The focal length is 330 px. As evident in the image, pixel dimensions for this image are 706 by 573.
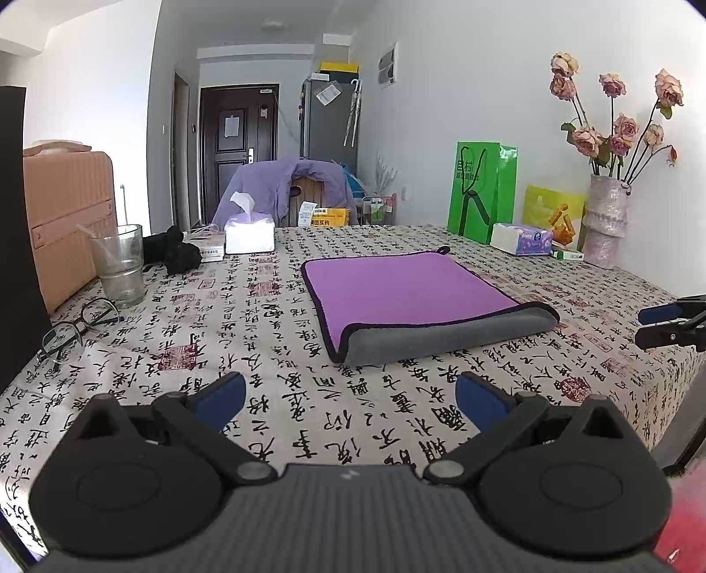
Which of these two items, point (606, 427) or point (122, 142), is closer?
point (606, 427)

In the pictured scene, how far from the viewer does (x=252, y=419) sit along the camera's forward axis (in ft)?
0.76

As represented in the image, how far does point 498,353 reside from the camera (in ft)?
1.08

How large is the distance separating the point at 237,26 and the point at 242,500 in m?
4.58

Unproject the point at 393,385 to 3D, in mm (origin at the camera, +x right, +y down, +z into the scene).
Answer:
(38, 80, 281)

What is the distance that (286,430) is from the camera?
22.6 centimetres

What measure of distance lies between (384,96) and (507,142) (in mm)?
1615

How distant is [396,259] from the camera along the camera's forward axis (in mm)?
614

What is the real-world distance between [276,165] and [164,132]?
2475 millimetres

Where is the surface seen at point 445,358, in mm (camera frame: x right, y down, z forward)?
(96, 65, 320)

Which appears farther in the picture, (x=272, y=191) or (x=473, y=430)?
(x=272, y=191)

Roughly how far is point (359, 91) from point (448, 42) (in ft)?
5.73

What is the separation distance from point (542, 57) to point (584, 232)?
681 mm

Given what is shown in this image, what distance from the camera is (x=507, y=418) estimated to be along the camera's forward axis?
0.08 metres

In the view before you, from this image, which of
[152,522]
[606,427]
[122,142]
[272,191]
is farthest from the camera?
[122,142]

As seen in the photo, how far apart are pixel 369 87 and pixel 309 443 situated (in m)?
3.17

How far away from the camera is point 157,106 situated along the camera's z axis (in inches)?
91.15

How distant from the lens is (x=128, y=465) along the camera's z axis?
0.05 m

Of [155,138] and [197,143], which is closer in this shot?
[155,138]

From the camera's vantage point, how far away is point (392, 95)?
7.143 ft

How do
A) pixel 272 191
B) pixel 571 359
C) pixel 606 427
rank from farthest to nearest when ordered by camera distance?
pixel 272 191
pixel 571 359
pixel 606 427

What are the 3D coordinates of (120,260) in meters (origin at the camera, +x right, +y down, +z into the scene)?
(-0.315, -0.046, 0.369)

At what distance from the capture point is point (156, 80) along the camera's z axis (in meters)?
2.15
